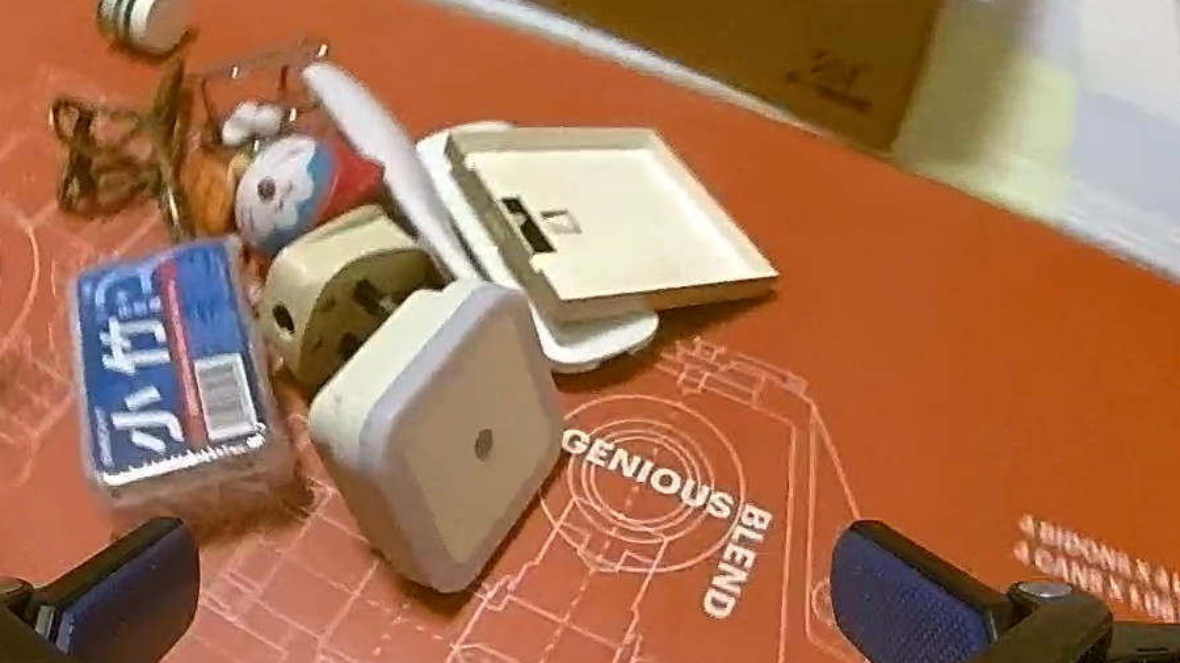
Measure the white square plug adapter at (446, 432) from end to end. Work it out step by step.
True size ~ 6.7 cm
Edges: (358, 528), (538, 335)
Size in the image = sqrt((538 - 358)**2 + (528 - 335)**2) = 264 px
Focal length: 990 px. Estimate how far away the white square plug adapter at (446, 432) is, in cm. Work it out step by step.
Distance from the camera = focal length * true size / size in the image = 990 * 6.7 / 264 = 25.1 cm
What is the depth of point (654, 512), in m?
0.273
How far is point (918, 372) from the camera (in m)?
0.311
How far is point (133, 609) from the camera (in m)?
0.102
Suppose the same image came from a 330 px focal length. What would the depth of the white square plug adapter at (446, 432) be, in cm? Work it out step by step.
Distance from the camera = focal length * true size / size in the image = 330 * 6.7 / 264 = 8.4 cm
